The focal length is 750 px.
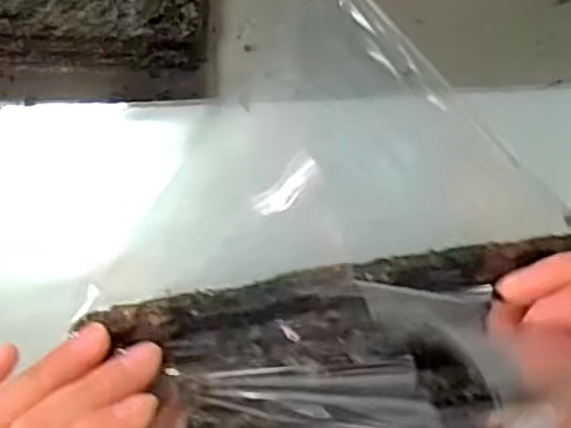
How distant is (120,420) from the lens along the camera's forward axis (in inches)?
9.10

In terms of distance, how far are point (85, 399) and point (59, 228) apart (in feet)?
0.91

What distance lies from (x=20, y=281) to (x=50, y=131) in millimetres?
104

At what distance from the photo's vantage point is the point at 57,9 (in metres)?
0.48

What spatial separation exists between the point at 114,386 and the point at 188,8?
314 millimetres

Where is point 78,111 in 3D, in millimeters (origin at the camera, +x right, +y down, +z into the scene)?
(-145, -70, 501)

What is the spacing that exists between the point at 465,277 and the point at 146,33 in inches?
11.56

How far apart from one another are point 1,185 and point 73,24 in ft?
0.39

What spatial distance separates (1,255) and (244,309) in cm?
27.3

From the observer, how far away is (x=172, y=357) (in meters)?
0.27

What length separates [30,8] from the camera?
481 millimetres

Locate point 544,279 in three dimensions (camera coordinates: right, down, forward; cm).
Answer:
(8.4, 2.2, 26.0)

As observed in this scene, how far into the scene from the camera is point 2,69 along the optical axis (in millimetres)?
522

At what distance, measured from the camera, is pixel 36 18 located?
476 millimetres

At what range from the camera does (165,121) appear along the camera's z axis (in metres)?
0.50

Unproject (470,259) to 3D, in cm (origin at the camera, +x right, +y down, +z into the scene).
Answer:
(6.7, 1.7, 28.8)

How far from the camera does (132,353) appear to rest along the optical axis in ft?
0.83

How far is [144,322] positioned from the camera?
0.880ft
